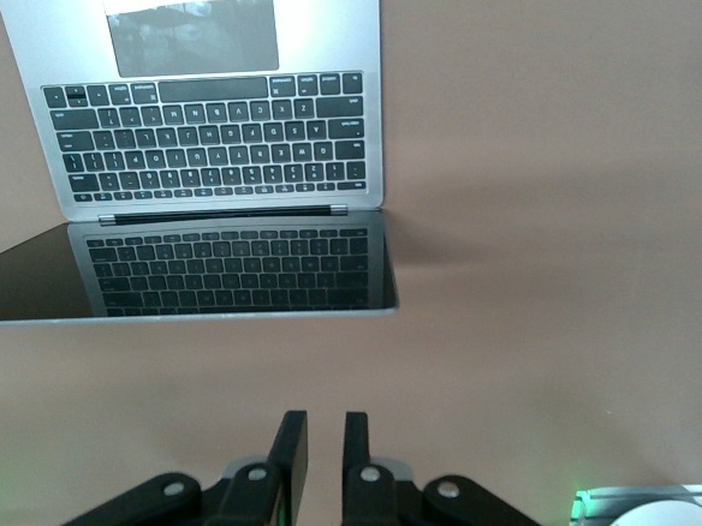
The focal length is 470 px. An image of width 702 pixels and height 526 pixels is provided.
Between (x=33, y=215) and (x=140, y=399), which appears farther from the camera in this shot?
(x=140, y=399)

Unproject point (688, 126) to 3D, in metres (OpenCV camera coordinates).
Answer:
(0.306, -0.124, 0.415)

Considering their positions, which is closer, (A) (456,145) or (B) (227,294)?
(B) (227,294)

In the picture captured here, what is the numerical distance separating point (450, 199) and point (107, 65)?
0.320m

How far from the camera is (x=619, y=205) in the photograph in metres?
0.442

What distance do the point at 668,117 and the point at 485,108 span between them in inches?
6.59

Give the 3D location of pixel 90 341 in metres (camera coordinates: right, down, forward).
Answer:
(-0.280, 0.085, 0.501)

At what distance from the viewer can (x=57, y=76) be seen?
1.301 ft

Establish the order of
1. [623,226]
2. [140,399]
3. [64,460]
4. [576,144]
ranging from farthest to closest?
[64,460], [140,399], [623,226], [576,144]

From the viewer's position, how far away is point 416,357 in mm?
505

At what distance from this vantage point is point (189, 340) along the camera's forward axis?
0.500 m

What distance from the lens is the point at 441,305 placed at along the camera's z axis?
48.1 centimetres

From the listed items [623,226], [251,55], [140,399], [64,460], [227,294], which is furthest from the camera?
[64,460]

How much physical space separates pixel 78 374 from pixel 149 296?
0.311m

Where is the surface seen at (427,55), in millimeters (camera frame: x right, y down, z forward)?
(65, -176, 395)

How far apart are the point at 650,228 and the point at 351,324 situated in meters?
0.313

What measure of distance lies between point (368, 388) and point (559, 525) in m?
0.338

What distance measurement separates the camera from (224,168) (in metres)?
0.424

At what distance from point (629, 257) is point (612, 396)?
0.567ft

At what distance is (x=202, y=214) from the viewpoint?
442mm

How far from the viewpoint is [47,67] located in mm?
394

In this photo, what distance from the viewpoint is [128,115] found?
1.336 ft
